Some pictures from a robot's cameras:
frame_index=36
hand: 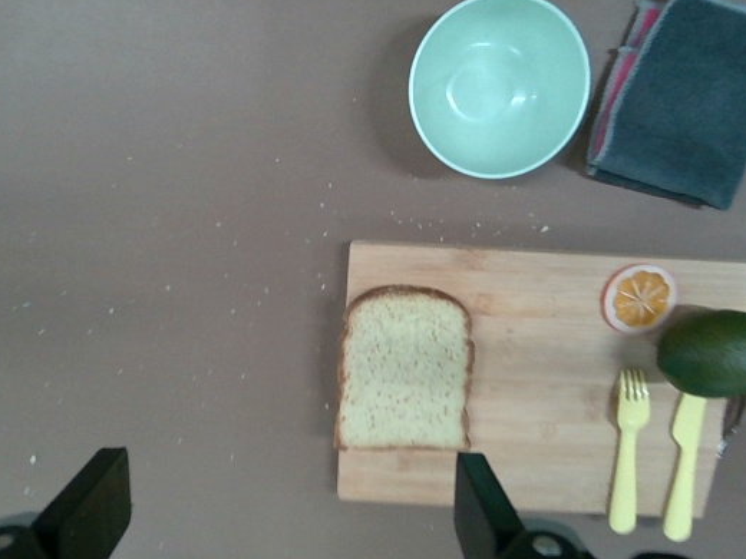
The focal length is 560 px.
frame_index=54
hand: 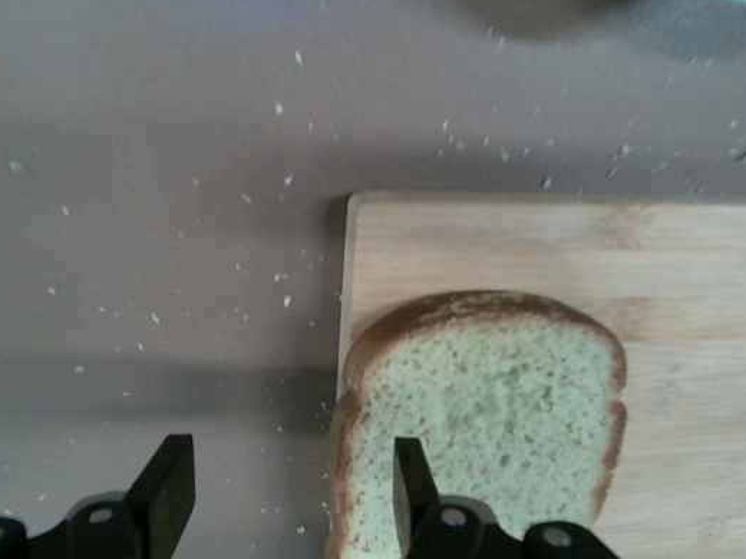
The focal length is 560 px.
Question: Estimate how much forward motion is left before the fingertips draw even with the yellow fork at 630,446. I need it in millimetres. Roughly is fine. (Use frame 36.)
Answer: 291 millimeters.

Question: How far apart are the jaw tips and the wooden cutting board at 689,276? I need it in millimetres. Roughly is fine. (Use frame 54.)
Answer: 160 millimeters.

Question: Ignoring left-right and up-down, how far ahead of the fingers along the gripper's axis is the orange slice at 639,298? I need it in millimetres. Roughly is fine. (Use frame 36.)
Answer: 273 millimeters.

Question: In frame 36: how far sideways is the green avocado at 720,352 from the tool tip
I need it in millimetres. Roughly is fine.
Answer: Right 289 millimeters.

